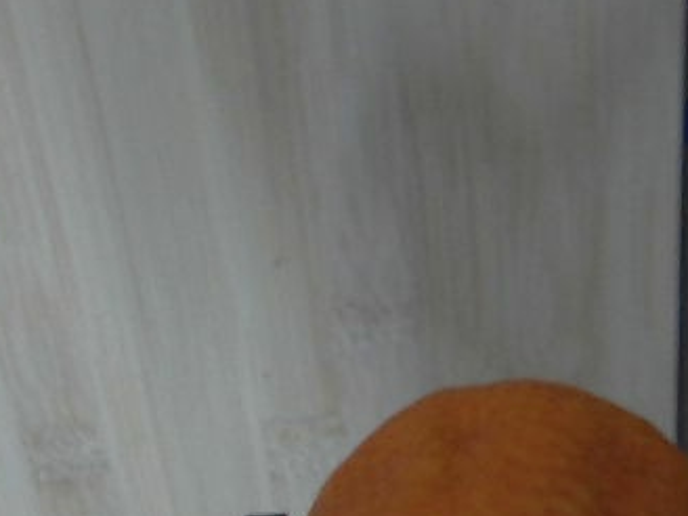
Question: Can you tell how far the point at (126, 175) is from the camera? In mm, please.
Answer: Roughly 212 mm from the viewpoint.

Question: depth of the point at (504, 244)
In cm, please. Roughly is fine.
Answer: 21 cm or so.

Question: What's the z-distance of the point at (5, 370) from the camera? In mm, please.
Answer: 236 mm or so.

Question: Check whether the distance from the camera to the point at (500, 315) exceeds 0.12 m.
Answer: yes

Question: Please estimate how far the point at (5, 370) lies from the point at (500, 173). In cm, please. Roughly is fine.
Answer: Best guess: 13 cm.

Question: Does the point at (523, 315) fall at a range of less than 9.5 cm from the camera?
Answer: no

